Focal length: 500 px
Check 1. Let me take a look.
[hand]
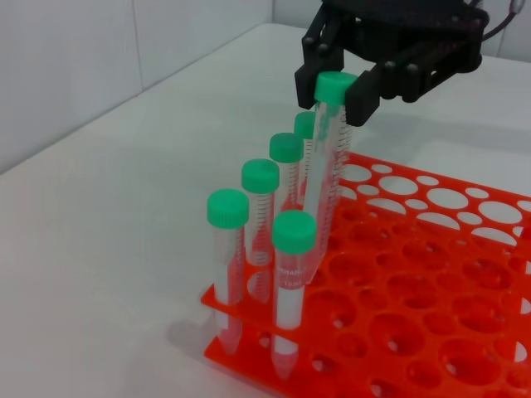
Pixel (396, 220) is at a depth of thirty-five centimetres.
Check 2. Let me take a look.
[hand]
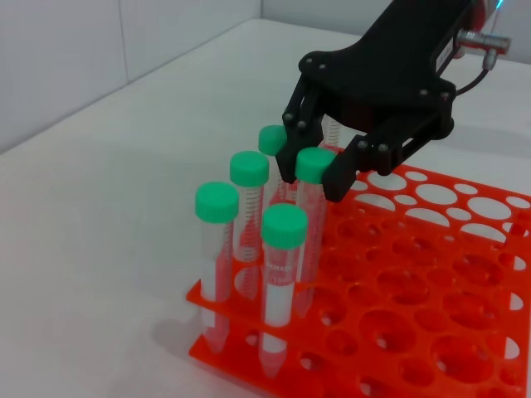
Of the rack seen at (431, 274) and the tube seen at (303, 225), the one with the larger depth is the rack.
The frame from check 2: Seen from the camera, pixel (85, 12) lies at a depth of fifty-three centimetres.
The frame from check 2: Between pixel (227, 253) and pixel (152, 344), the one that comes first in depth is pixel (227, 253).
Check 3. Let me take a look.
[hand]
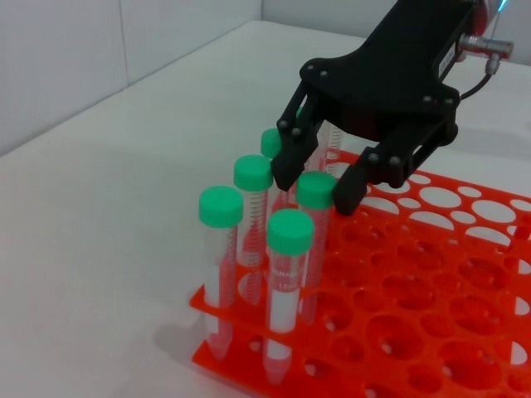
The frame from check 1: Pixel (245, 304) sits twenty-seven centimetres from the camera.
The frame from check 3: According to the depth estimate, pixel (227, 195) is twenty-four centimetres from the camera.
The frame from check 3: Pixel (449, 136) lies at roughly twenty-six centimetres from the camera.
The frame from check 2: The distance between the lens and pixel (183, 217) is forty-one centimetres.
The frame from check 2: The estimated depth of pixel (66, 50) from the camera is fifty-two centimetres.
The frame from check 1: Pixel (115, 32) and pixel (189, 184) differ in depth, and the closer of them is pixel (189, 184).
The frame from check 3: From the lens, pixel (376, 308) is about twenty-seven centimetres away.
